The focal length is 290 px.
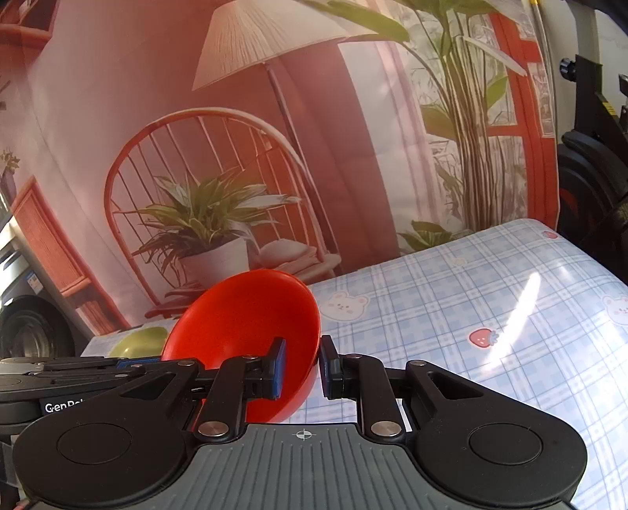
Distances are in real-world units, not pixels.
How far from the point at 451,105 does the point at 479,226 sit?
0.24 metres

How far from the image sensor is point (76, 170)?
0.43 m

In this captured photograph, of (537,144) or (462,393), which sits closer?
(462,393)

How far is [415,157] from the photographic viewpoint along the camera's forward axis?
0.43m

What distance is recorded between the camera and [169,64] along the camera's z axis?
34.0cm

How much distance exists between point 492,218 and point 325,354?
1.721 feet

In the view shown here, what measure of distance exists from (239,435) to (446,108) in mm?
501

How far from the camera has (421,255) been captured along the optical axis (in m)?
0.39

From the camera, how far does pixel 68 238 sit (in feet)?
1.70

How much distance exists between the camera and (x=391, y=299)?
342 millimetres

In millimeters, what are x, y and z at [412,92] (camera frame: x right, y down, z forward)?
(173, -279, 367)

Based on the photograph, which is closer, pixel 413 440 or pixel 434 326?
pixel 413 440

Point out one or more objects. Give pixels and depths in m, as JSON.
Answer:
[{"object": "table", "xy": [490, 314], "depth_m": 0.259}]

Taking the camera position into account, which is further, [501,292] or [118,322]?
[118,322]

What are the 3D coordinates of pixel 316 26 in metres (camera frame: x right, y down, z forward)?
(0.024, -0.358, 0.312)

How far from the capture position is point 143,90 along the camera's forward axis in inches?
14.25

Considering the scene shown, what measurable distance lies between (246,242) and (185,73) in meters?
0.32

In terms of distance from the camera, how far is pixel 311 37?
32.4 cm
